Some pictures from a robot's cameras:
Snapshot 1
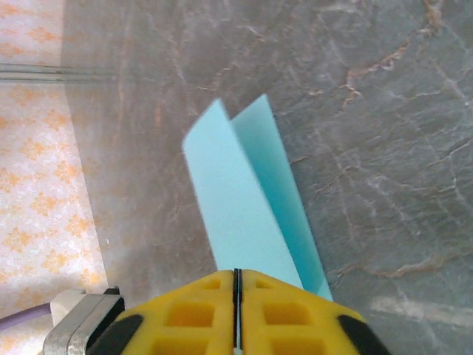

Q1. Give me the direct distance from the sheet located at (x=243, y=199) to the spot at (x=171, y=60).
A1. Approximately 12.6 centimetres

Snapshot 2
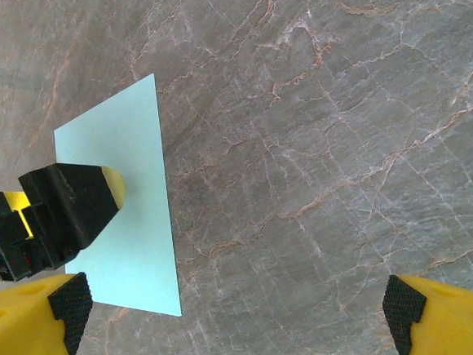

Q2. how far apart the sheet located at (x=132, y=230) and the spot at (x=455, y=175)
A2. Approximately 23.7 centimetres

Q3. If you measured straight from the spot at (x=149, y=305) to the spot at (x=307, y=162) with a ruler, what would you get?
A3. Approximately 18.1 centimetres

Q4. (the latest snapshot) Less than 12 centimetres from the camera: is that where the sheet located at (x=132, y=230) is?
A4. Nope

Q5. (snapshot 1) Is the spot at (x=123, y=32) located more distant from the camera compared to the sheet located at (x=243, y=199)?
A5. Yep

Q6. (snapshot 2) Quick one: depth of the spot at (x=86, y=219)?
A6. Approximately 21.7 centimetres

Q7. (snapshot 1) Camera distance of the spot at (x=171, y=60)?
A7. Approximately 22.0 centimetres

